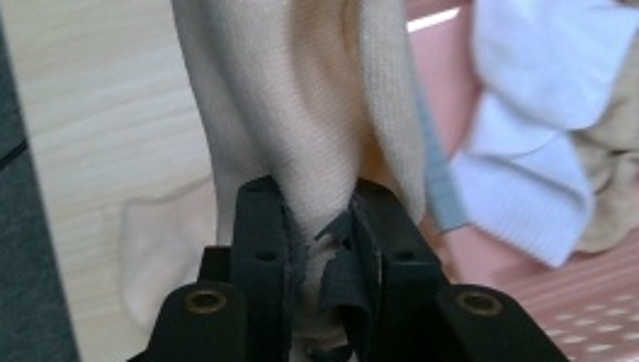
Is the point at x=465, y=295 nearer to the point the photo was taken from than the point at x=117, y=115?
Yes
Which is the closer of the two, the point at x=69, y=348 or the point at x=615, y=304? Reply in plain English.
The point at x=615, y=304, by the look of it.
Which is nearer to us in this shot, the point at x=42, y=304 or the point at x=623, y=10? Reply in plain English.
Pretty sure it's the point at x=623, y=10.
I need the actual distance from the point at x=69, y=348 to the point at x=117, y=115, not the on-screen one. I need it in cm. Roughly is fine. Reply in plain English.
Approximately 70cm.
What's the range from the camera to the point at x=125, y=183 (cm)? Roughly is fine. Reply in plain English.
The camera is 27cm from the point at x=125, y=183.
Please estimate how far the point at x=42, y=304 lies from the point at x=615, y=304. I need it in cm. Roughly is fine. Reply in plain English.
I'd say 85cm.
